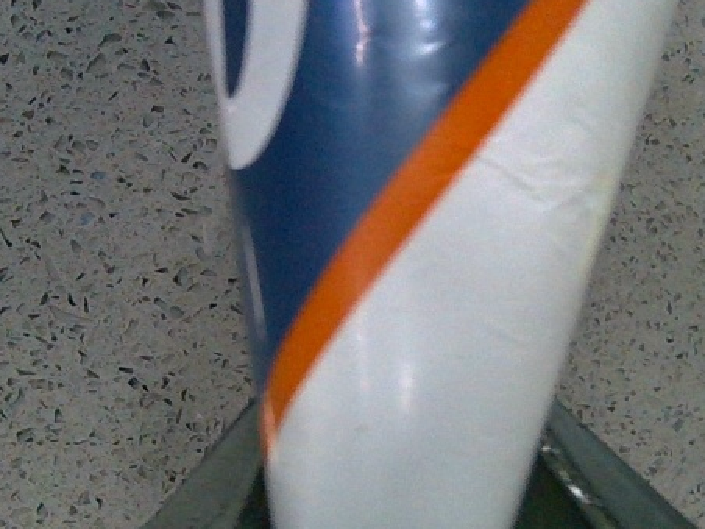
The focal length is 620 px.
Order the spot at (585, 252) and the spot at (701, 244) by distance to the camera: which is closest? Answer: The spot at (585, 252) is closer.
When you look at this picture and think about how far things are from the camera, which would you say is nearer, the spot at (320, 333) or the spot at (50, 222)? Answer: The spot at (320, 333), it seems.
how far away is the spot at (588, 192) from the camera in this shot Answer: Close to 61 millimetres.
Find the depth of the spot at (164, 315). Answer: About 129 millimetres.
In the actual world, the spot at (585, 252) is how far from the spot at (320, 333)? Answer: ~28 millimetres
